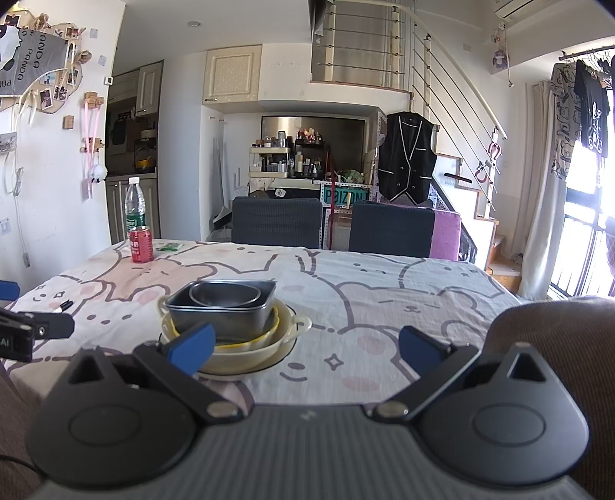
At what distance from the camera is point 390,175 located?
2086mm

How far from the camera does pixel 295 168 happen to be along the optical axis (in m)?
2.33

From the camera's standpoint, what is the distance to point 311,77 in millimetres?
1900

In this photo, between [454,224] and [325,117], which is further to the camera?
[325,117]

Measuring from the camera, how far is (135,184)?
0.72 metres

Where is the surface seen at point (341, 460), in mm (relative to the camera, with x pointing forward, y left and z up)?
(42, -6, -36)

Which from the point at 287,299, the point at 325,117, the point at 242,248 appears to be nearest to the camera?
the point at 287,299

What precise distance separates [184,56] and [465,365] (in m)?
2.79

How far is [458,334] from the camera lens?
1.504 feet

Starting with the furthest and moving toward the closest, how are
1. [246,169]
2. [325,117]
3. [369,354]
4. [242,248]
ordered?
1. [246,169]
2. [325,117]
3. [242,248]
4. [369,354]

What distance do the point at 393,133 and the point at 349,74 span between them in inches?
25.75

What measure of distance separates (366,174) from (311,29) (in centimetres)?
130.8

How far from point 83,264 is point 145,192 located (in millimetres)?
1999

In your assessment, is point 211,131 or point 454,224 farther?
point 211,131

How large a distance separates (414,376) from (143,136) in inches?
112.32

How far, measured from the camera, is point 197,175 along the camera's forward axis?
2.24 metres

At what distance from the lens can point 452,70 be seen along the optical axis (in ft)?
6.01

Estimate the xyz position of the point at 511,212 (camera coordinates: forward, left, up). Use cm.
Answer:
(256.7, -226.6, 54.4)

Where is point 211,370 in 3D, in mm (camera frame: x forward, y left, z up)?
(321, 117, -135)

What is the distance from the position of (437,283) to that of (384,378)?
15.76 inches

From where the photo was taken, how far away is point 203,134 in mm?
2180

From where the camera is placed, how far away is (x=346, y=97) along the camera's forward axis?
1.95m

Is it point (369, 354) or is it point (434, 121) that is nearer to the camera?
point (369, 354)
